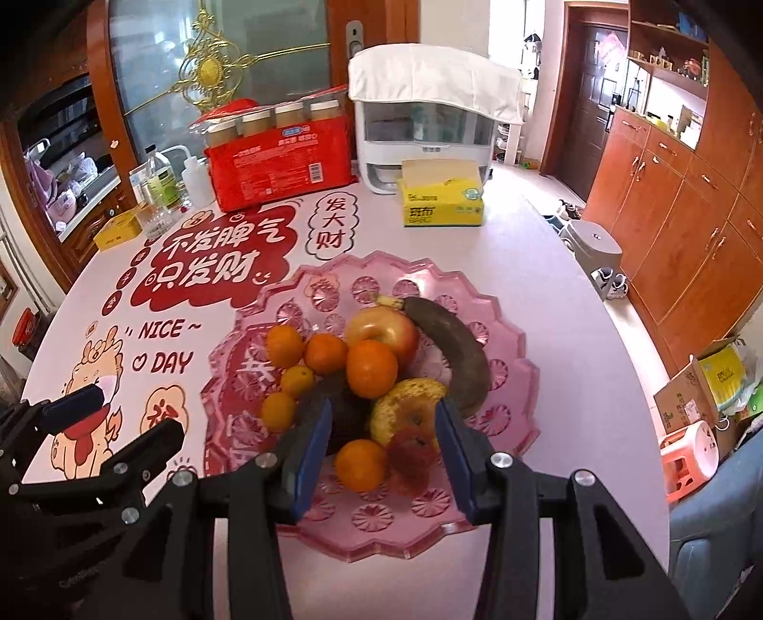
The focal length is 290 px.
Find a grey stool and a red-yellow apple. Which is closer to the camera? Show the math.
Grey stool: pixel (592, 242), depth ≈ 98.3 cm
Red-yellow apple: pixel (381, 328), depth ≈ 24.4 cm
Depths: 24.4 < 98.3
Closer to the camera: red-yellow apple
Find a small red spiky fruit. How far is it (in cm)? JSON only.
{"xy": [412, 451], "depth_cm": 17.1}
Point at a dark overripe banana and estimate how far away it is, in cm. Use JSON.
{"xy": [454, 352], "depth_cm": 23.1}
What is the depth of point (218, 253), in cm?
42.7
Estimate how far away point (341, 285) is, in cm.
29.8
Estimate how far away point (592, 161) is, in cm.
181.5
